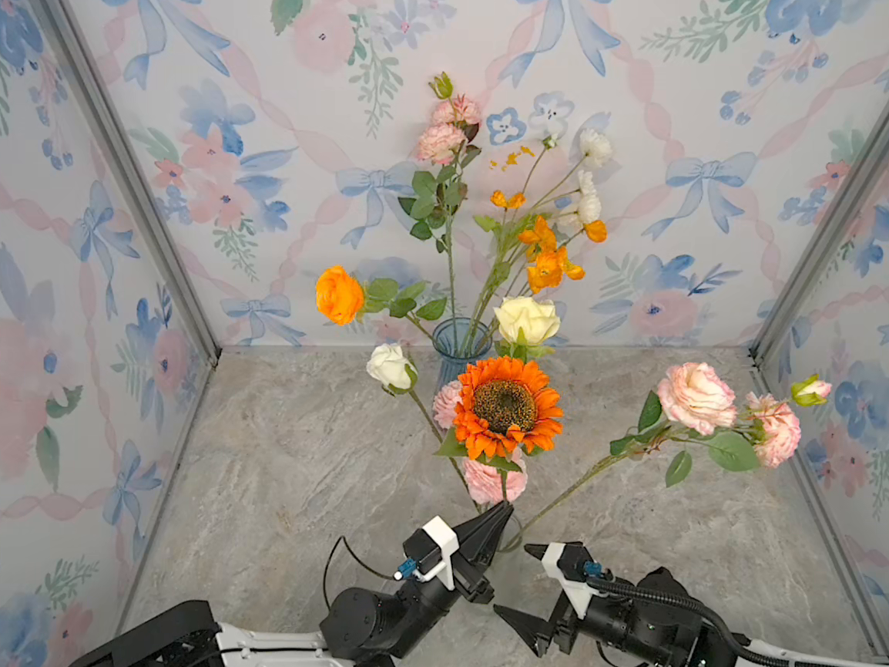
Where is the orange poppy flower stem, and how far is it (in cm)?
(548, 263), 83.4 cm
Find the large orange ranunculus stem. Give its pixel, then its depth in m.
(343, 300), 0.720 m
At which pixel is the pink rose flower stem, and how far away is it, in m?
(436, 194), 0.890 m
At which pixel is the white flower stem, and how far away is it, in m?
(584, 203), 0.864 m
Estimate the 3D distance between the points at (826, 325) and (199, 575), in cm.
119.1
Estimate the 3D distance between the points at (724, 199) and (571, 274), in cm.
39.5
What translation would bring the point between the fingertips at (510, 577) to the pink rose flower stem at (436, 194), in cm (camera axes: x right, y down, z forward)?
-10.0, -55.0, 14.4
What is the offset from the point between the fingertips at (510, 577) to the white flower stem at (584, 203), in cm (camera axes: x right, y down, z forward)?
12.3, -52.8, 11.8
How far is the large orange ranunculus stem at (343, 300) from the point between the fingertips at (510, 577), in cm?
41.4
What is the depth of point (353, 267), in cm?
111.5
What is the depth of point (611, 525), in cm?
97.9
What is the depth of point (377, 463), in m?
1.059
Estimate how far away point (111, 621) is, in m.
0.919
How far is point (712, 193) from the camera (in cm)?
99.3
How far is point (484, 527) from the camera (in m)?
0.632
